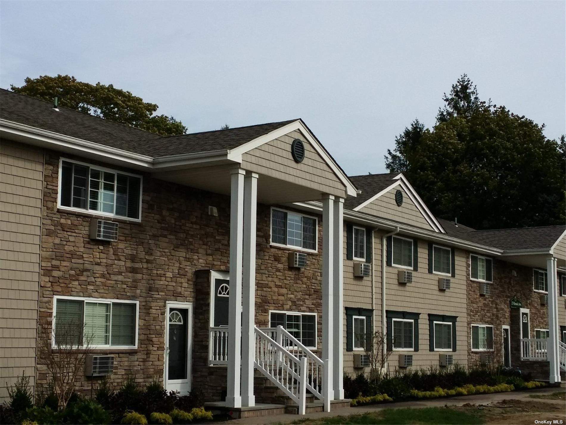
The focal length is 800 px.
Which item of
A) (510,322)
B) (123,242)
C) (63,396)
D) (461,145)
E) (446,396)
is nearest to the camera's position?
(63,396)

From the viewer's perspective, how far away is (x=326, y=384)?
682 inches

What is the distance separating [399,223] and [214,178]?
9.39 meters

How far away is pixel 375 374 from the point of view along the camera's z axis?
2170cm

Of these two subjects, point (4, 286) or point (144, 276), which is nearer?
point (4, 286)

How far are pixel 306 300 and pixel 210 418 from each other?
6.95m

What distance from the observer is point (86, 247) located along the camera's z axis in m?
15.3

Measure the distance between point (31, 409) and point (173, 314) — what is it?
498 cm

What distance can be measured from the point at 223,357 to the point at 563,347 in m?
18.2

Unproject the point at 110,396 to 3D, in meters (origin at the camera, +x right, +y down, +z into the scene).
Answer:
(-3.13, 3.32, 14.46)

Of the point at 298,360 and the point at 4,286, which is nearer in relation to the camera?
the point at 4,286

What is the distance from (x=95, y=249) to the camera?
50.7ft

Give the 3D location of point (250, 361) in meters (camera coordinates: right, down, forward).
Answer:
(-0.64, 2.90, 15.56)

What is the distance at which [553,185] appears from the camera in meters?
47.2

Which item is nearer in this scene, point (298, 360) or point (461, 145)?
point (298, 360)

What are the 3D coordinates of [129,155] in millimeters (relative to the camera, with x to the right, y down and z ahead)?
(-2983, -1103, 15484)

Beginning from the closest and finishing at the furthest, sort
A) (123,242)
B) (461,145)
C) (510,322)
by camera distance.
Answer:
(123,242), (510,322), (461,145)

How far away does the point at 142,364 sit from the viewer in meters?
16.1

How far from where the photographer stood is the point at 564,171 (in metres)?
47.5

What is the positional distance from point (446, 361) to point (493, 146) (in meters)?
23.8

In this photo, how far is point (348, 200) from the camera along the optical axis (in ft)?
78.3

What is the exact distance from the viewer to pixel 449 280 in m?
27.1

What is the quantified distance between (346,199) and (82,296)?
10828 millimetres
